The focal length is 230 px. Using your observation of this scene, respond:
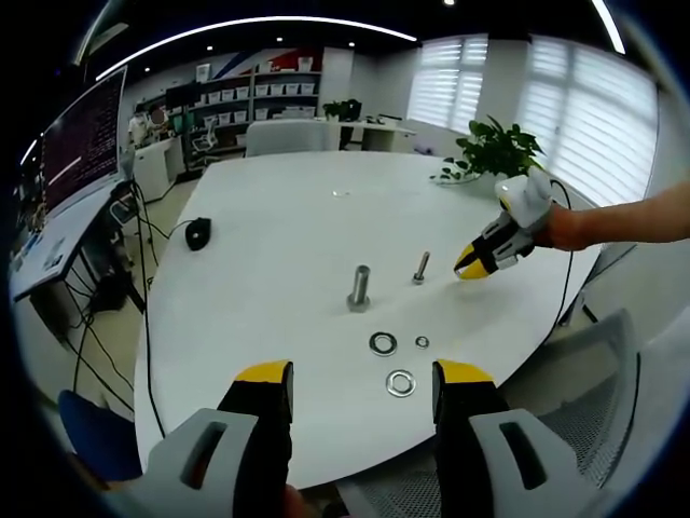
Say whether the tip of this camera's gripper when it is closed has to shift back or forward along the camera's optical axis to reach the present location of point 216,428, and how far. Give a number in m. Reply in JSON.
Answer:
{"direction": "back", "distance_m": 0.063}

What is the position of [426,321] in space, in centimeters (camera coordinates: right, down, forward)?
(10.4, 8.3, 31.8)

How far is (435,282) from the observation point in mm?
385

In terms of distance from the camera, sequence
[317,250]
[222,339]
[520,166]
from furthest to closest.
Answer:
1. [520,166]
2. [317,250]
3. [222,339]

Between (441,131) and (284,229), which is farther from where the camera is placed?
(441,131)

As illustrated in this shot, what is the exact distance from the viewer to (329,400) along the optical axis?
217 mm

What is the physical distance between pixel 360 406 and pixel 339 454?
6.2cm

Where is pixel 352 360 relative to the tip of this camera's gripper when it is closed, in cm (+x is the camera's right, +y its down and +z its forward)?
(-0.8, 5.9, 14.4)

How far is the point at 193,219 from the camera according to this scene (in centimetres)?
47.0

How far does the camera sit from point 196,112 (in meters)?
2.59

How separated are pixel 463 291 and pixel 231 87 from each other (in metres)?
4.46

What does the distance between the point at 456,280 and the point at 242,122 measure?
14.151 feet

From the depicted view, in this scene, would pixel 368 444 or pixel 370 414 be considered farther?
pixel 370 414

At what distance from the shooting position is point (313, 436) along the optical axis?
182mm

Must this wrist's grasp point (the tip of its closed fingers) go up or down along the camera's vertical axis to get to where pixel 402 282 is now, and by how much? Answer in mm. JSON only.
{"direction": "up", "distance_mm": 29}

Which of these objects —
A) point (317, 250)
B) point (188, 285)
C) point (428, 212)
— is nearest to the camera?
point (188, 285)

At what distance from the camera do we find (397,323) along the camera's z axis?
0.31 meters

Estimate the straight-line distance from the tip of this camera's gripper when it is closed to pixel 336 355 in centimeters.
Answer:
15.9

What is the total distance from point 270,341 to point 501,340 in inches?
13.49

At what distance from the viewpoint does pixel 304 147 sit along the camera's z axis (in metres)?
1.03

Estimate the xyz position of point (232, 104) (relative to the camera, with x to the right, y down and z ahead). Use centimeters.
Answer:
(-213.9, -278.3, 281.5)

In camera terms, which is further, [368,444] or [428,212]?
[428,212]

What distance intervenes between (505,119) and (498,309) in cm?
281.9

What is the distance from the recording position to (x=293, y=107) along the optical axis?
10.827ft

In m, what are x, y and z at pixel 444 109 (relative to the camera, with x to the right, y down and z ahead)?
(1.340, -2.320, 2.662)

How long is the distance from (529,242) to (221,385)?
0.44m

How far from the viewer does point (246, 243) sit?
415mm
